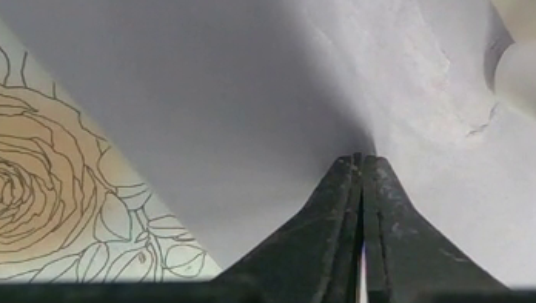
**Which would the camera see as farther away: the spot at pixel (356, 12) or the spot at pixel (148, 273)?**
the spot at pixel (148, 273)

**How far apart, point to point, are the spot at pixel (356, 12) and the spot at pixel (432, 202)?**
5.4 cm

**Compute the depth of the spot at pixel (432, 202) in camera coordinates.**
16.1 cm

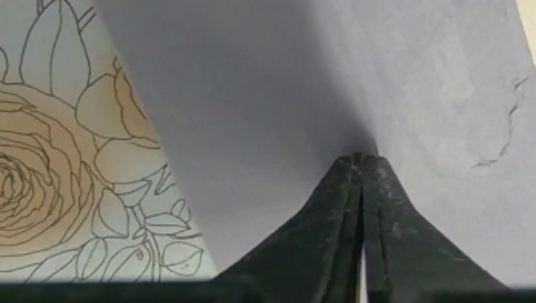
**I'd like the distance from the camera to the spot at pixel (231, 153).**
14.7 cm

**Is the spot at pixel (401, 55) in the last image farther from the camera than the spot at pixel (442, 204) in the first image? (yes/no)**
no

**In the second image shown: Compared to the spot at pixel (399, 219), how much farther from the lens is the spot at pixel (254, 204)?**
5.2 cm

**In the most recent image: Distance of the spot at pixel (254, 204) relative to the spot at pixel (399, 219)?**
5.7 cm

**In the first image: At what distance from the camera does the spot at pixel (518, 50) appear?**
14.1 cm

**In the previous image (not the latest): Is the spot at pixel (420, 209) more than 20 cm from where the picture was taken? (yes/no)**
no

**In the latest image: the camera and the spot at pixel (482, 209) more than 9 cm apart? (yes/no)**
yes

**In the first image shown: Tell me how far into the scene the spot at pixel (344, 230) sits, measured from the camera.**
9.9 cm

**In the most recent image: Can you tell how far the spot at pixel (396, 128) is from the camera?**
14.8 cm

